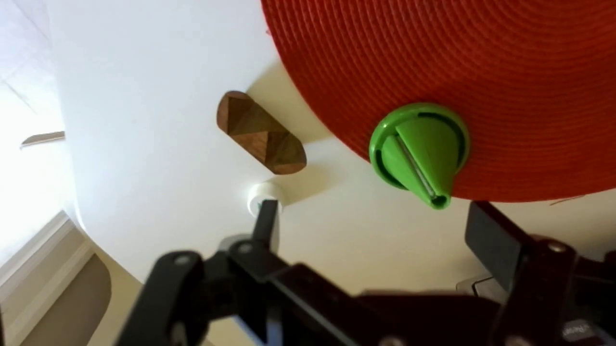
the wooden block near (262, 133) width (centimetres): 3.2
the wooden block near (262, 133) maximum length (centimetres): 7.4
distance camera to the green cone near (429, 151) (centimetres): 21.9
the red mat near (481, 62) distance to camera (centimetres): 23.0
